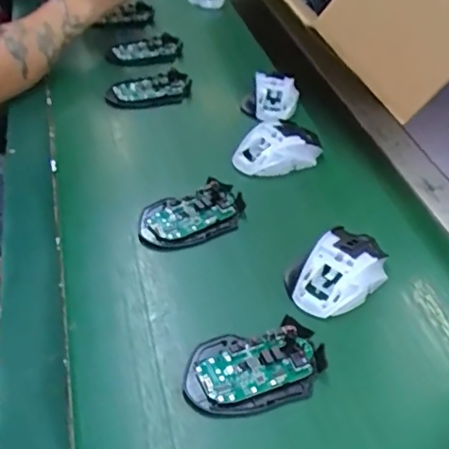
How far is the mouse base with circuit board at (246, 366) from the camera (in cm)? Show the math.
Endpoints: (182, 392), (324, 348)
Physical size ≈ 11.9 cm
Size in the image = √((324 - 182)² + (392 - 348)²) = 149 px
Focal length ≈ 560 px
Depth = focal length × physical size / size in the image = 560 × 11.9 / 149 = 44.7 cm
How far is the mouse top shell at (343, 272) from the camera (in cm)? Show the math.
Endpoints: (373, 238), (301, 310)
Physical size ≈ 9.4 cm
Size in the image = √((373 - 301)² + (310 - 238)²) = 102 px
Depth = focal length × physical size / size in the image = 560 × 9.4 / 102 = 51.6 cm
